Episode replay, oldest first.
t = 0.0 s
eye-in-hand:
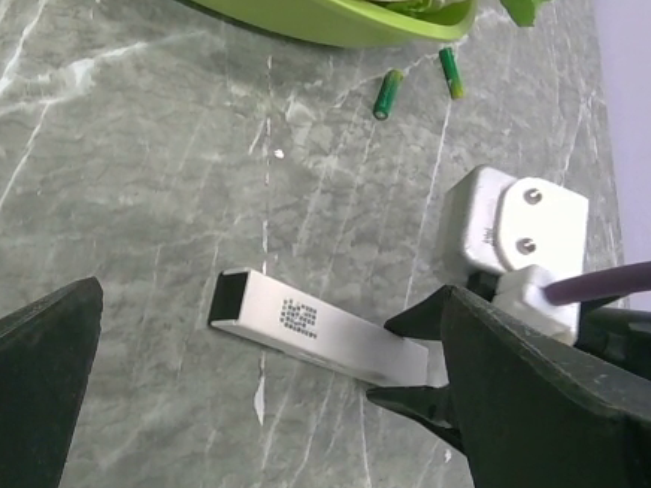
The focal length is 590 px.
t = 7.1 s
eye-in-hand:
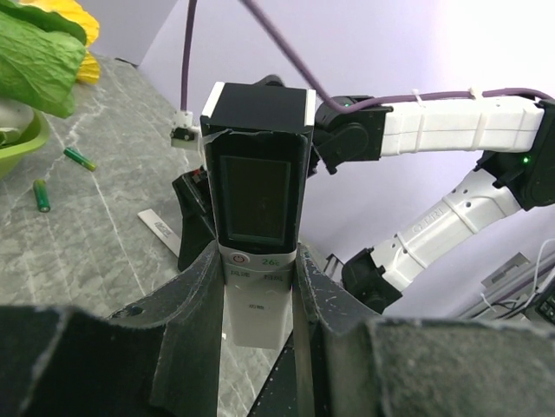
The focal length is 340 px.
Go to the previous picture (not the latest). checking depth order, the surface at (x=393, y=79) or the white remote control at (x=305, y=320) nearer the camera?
white remote control at (x=305, y=320)
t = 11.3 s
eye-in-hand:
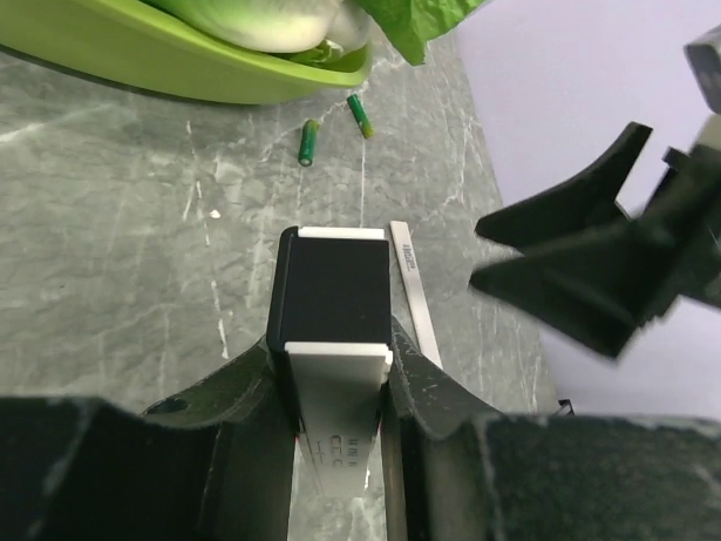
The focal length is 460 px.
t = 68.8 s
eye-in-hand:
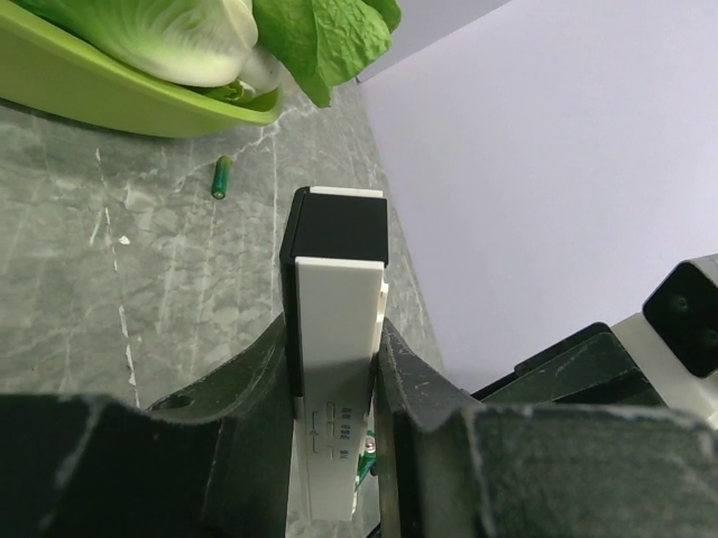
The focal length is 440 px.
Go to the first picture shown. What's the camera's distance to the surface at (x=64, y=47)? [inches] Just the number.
10.0
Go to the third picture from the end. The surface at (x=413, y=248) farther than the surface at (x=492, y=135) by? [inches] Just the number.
3.5
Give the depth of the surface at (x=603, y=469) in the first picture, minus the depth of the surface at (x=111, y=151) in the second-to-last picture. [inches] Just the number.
-6.4
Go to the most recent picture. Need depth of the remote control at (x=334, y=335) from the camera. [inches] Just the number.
4.0
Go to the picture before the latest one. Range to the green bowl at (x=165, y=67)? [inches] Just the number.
8.9
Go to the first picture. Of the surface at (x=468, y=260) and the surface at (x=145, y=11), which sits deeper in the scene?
surface at (x=145, y=11)
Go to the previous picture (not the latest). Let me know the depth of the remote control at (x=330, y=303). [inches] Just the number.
3.4
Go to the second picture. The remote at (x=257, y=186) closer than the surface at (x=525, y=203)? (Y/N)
Y
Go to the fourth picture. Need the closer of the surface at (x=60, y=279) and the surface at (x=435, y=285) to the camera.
surface at (x=60, y=279)
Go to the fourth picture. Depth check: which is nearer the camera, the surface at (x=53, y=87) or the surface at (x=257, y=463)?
surface at (x=257, y=463)
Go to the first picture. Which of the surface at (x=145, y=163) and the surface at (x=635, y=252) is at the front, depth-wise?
surface at (x=145, y=163)
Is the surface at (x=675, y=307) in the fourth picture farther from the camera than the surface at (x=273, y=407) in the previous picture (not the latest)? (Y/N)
Y
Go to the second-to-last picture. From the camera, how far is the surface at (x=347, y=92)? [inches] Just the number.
17.8
